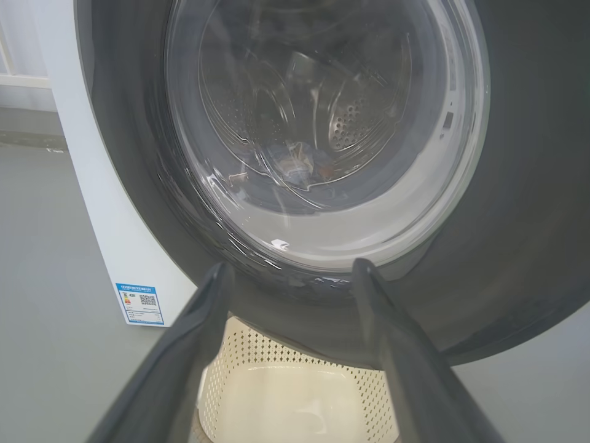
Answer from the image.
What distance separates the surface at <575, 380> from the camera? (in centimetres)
57.2

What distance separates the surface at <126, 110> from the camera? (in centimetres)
31.5

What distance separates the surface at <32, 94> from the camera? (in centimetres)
101.7

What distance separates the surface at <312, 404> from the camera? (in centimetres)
50.8

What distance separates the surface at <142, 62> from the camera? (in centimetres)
30.4

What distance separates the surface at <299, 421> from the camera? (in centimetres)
48.3

